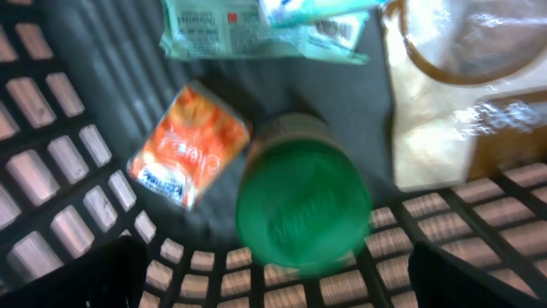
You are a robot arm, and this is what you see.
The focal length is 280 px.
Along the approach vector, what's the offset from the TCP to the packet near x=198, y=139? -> 9.2 cm
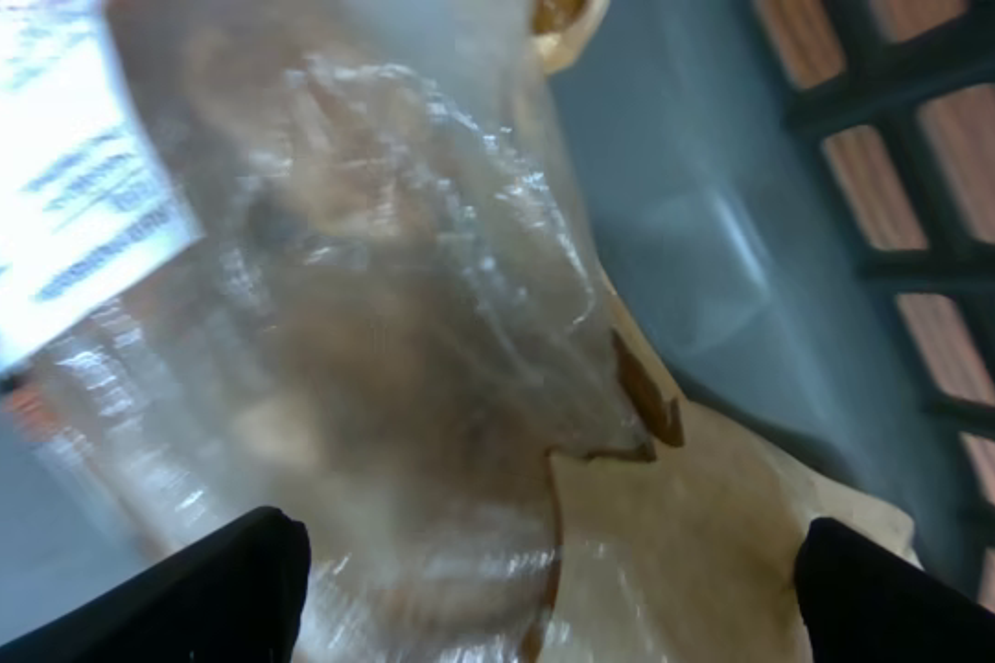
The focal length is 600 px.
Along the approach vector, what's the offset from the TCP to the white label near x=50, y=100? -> 2.0 cm
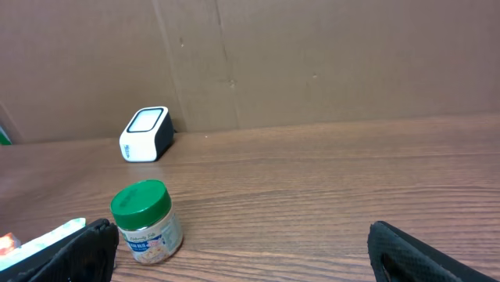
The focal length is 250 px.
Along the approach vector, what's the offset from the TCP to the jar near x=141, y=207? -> 15.4 cm
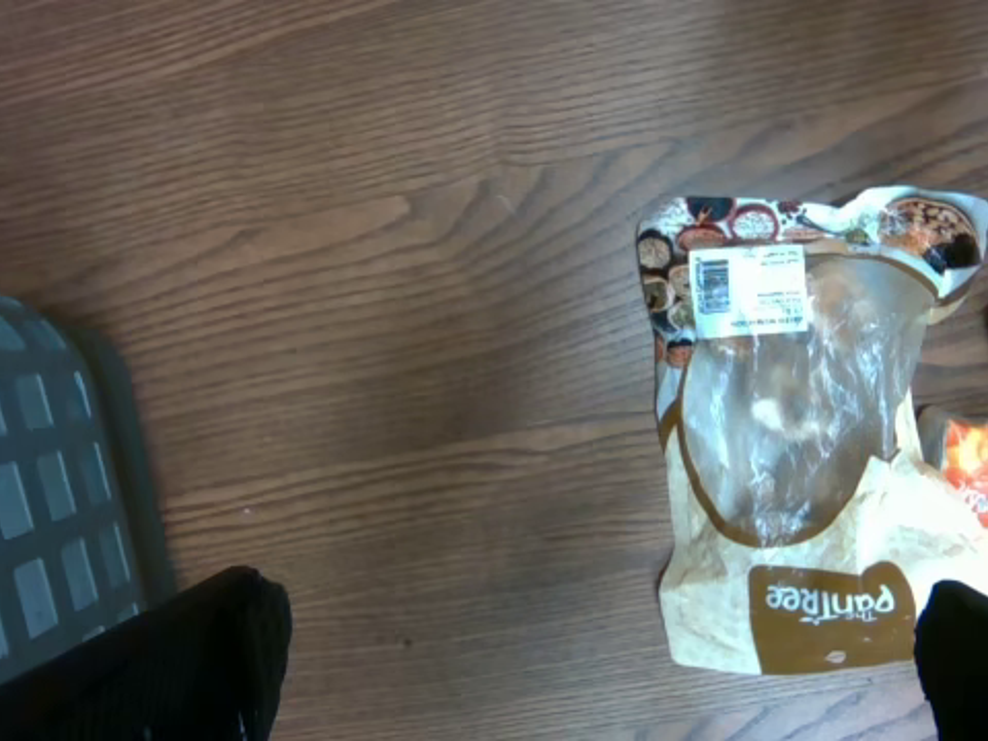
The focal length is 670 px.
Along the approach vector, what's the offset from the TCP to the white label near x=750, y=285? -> 20.2 cm
